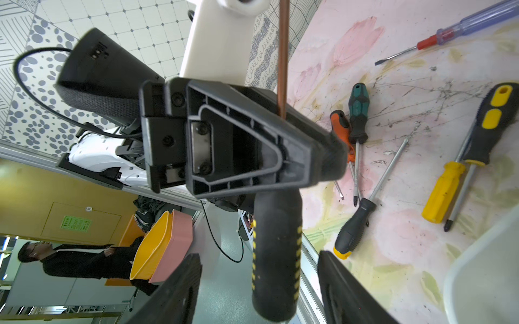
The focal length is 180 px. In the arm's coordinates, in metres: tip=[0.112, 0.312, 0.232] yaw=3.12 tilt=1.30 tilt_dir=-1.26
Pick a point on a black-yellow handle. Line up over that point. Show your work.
Black-yellow handle: pixel (276, 252)
Going straight down, the gripper lands at: (258, 261)
Gap right in the picture ≈ 0.015 m
Gap up in the picture ≈ 0.001 m
Picture right, in the arm's axes = (cos(yaw), sin(yaw)) = (cos(3.12), sin(3.12)) = (-1.000, 0.022)
Picture up, in the arm's axes = (-sin(yaw), cos(yaw)) = (-0.022, -1.000)
Move = gap right × picture right + gap up × picture up = 0.015 × (-1.000, 0.022) + 0.001 × (-0.022, -1.000) = (-0.015, -0.001) m
Target = tip + move = (0.112, 0.312) + (-0.015, -0.001) = (0.097, 0.311) m
Length of the move = √((-0.015)² + (-0.001)²) = 0.015 m
Lined up before moving (within 0.02 m)? 0.015 < 0.02, so yes
